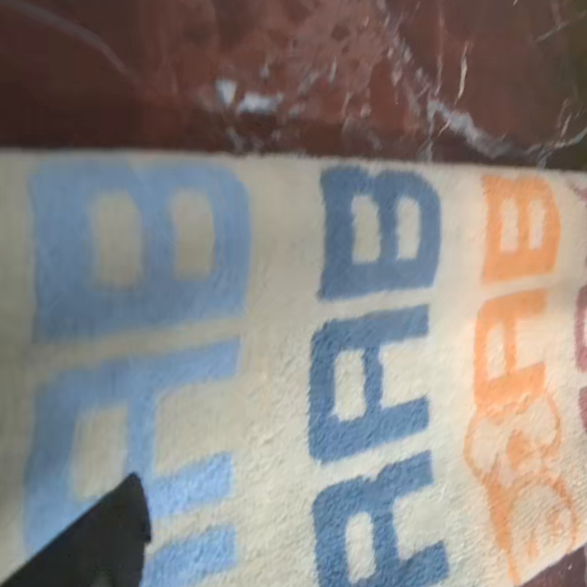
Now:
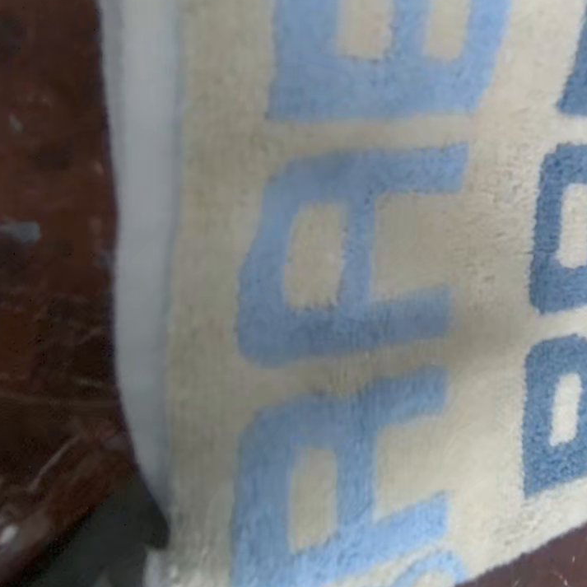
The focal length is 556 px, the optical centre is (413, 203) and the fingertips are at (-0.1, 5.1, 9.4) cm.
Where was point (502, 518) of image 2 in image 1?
out of view
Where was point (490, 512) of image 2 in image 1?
out of view
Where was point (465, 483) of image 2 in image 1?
out of view
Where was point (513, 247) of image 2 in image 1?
[289, 411]
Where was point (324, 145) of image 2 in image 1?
[93, 357]
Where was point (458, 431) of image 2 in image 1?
[251, 583]
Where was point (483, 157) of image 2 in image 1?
[255, 344]
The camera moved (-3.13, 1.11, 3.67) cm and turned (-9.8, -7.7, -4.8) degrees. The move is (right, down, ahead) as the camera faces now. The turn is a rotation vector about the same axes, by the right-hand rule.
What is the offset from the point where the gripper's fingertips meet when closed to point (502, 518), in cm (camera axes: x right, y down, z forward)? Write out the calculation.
Match in image 1: out of view, so can't triangulate
Depth ≈ 12.5 cm
Right of the camera ≈ 2.0 cm
Down from the camera ≈ 6.6 cm
Offset = (right, down, depth) − fingertips = (2.0, 6.6, 12.5) − (-0.1, 5.1, 9.4) = (2.1, 1.5, 3.1) cm
Between the fingers? no
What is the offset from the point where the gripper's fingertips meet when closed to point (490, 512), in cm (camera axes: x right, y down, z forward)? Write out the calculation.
Match in image 1: out of view, so can't triangulate
Depth ≈ 12.3 cm
Right of the camera ≈ 1.7 cm
Down from the camera ≈ 6.4 cm
Offset = (right, down, depth) − fingertips = (1.7, 6.4, 12.3) − (-0.1, 5.1, 9.4) = (1.8, 1.3, 2.9) cm
Between the fingers? no
